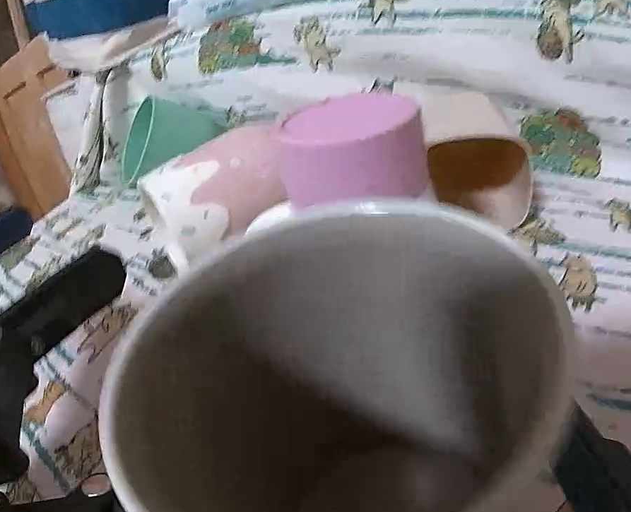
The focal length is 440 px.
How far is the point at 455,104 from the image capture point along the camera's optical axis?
280 millimetres

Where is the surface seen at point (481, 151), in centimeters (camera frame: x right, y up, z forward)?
(11.5, 7.5, 28.4)

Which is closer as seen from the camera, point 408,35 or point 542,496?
point 542,496

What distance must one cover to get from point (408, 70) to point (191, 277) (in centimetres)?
29.3

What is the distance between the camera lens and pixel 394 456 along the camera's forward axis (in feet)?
0.427

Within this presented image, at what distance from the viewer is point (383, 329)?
0.340ft

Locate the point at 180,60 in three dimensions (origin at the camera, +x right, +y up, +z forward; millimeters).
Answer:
(-148, 204, 411)

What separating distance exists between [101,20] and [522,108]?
470 mm

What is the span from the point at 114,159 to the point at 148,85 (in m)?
0.116

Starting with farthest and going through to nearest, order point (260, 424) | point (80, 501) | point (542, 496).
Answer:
point (542, 496), point (260, 424), point (80, 501)

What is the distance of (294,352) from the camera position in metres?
0.104

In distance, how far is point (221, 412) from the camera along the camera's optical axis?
93 millimetres

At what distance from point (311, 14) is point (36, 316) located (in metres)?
0.320

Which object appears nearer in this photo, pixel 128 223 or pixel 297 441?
pixel 297 441

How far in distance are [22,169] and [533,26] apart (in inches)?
56.66

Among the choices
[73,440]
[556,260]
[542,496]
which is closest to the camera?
[542,496]

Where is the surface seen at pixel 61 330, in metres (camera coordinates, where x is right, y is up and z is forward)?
(-0.073, -0.020, 0.107)

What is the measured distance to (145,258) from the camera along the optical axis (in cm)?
33.0

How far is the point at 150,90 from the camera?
0.461m

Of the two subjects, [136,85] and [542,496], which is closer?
[542,496]

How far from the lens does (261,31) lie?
0.359 meters

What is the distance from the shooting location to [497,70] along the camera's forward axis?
0.279 metres

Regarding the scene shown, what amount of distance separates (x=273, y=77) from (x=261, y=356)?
1.109ft
